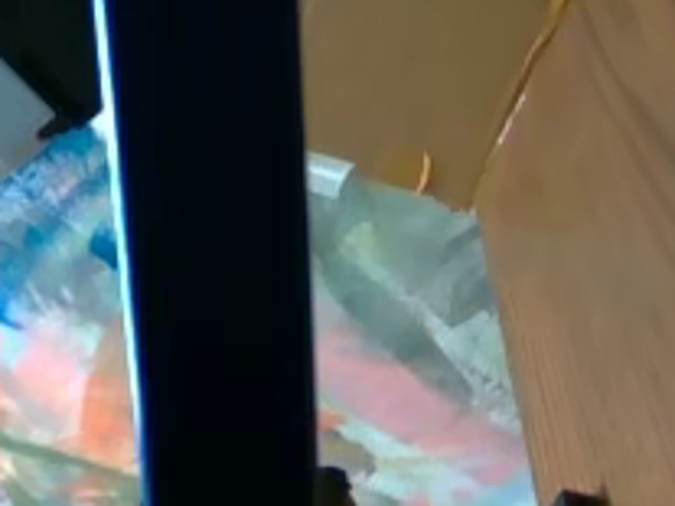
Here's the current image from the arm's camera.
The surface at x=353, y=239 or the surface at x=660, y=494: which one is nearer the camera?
The surface at x=660, y=494 is nearer the lens.
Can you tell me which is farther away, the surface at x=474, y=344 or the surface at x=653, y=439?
Probably the surface at x=474, y=344.
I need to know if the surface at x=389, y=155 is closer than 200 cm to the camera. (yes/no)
yes
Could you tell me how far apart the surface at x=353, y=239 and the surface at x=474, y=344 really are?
Around 16 cm, point to point.
